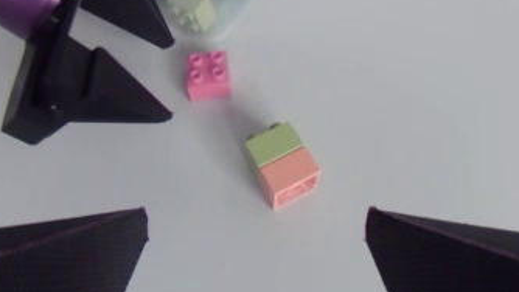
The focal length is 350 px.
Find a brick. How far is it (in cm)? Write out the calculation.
Pixel: (207, 73)
Edge pixels: (205, 54), (209, 98)
Apparent span = sqrt((209 - 205)**2 + (98 - 54)**2) = 44 px
Actual span ~ 3.4 cm
Depth = focal length * actual span / apparent span = 350 * 3.4 / 44 = 27.0 cm
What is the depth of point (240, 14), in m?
0.31
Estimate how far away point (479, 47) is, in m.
0.29
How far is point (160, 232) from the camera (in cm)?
21.7
